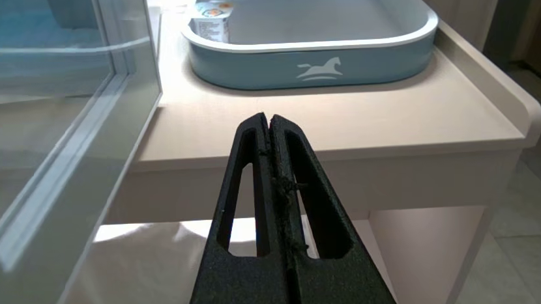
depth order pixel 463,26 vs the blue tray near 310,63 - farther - pixel 463,26
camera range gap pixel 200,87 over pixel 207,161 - 10.8 centimetres
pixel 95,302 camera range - 71.9 centimetres
